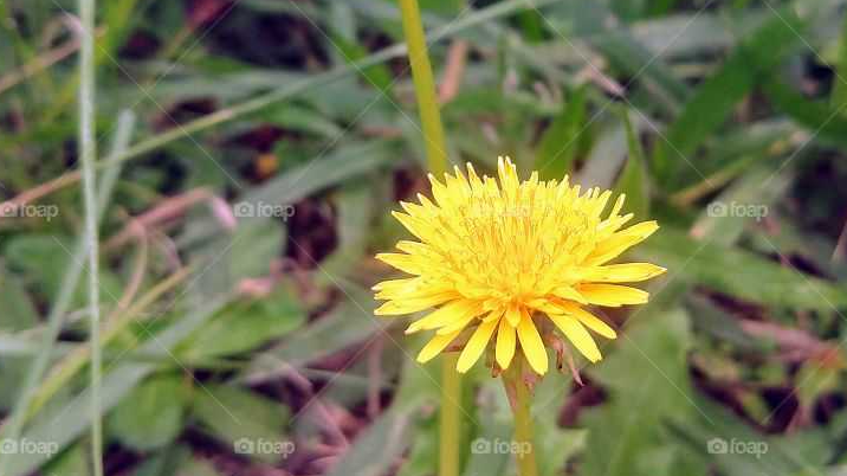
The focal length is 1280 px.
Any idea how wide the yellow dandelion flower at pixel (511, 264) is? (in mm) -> 34
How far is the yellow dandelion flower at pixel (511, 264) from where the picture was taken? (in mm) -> 148
